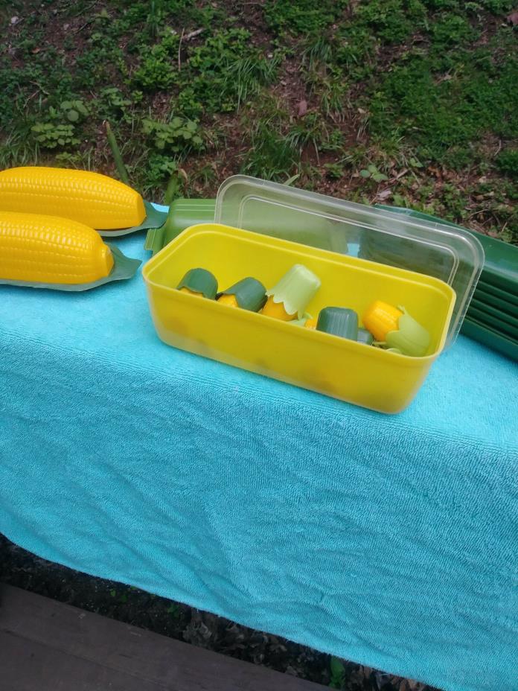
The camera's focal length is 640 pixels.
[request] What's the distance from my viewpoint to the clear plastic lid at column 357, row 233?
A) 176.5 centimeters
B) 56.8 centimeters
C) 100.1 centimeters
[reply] B
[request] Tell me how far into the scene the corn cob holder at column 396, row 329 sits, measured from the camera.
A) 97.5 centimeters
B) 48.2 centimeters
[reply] B
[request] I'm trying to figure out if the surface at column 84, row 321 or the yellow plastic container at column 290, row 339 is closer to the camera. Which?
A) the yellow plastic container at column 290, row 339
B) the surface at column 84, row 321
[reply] A
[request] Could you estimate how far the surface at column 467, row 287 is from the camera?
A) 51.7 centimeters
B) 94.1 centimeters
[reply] A
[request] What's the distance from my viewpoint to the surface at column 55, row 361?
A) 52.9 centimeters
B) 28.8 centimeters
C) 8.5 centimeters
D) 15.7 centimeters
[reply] A
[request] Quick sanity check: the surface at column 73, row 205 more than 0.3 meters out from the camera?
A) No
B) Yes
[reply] B
